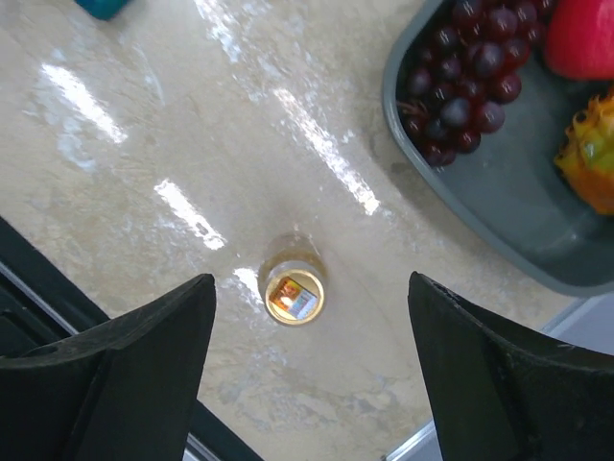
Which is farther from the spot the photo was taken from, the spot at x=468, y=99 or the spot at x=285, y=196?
spot at x=285, y=196
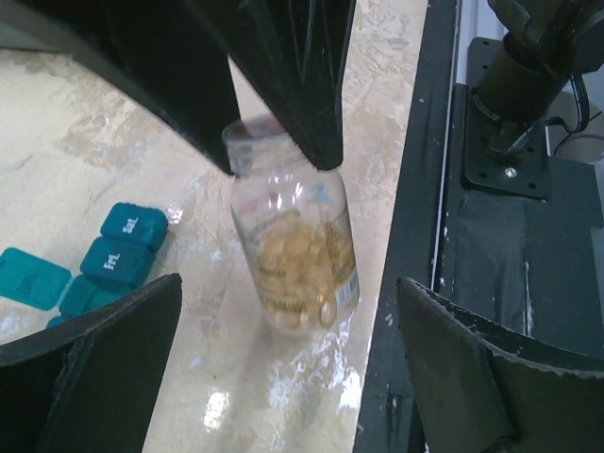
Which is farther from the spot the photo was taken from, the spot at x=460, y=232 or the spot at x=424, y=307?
spot at x=460, y=232
